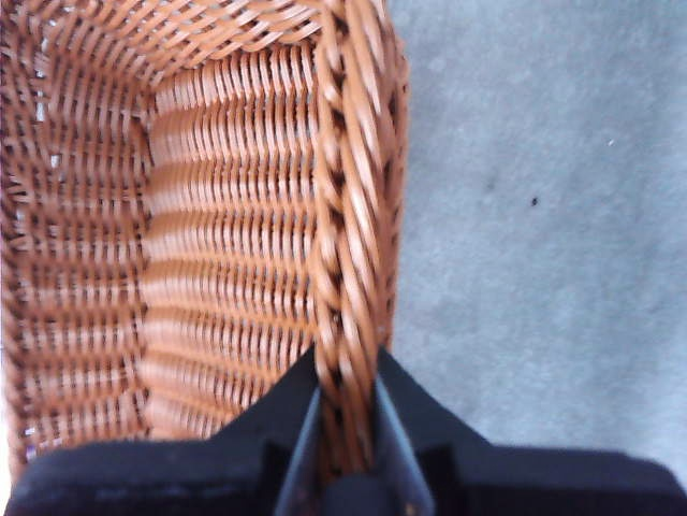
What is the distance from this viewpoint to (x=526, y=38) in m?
0.26

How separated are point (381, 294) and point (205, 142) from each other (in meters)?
0.13

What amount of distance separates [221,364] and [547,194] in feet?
0.59

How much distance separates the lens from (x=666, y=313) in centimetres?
22.1

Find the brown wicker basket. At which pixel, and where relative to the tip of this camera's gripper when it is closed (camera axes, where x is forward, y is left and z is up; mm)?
(227, 215), offset (57, 49, 42)

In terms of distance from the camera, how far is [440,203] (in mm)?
273

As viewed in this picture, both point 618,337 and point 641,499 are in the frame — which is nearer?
point 641,499

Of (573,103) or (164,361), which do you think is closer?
(164,361)

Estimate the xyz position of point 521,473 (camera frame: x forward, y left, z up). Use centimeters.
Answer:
(5.5, -1.9, -2.5)

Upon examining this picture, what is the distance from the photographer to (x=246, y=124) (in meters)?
0.19

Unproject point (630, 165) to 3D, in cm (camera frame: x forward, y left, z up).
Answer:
(23.4, -13.4, 4.4)

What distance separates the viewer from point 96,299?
21.0cm

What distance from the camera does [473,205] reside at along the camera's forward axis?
26.5 cm

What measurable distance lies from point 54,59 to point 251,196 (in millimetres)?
105

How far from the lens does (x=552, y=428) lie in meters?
0.24

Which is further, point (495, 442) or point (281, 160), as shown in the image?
point (495, 442)

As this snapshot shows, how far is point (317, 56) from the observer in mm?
104

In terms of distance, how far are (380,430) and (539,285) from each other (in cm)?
17.4
